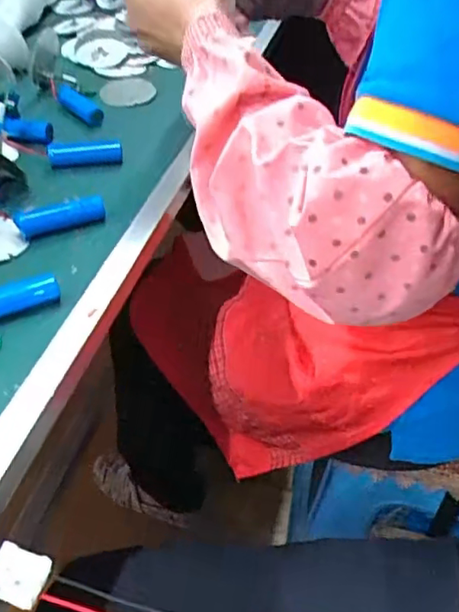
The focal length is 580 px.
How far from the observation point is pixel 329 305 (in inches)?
13.51

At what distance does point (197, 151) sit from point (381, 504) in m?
0.451

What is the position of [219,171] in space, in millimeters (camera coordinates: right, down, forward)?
(-6, -85, 369)

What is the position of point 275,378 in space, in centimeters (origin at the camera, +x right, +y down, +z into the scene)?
(4.5, 7.0, 56.0)

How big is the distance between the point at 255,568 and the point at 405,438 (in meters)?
0.178

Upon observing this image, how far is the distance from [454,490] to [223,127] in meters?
0.447

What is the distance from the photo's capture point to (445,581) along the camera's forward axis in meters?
0.420

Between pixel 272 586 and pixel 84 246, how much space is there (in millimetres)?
304

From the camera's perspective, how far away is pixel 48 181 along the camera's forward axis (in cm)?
54.8

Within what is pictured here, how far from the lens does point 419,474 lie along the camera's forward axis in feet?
1.953

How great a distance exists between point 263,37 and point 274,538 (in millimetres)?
850

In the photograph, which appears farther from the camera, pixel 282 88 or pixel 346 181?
pixel 282 88

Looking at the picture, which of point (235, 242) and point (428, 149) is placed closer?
point (428, 149)

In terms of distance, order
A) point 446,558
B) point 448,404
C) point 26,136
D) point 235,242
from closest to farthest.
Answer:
point 235,242 → point 446,558 → point 448,404 → point 26,136

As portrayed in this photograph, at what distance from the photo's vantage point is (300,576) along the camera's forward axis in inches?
17.66

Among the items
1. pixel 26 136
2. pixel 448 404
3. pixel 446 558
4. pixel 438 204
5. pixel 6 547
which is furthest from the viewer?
pixel 26 136

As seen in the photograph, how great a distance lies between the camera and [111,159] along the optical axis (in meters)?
0.547

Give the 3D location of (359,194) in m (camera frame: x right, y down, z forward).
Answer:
(0.067, -0.057, 0.299)

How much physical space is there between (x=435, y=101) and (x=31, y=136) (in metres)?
0.418

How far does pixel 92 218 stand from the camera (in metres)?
0.479

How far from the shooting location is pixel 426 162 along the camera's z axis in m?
0.305

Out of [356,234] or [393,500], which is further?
[393,500]

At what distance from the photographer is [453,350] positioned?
47.5 cm
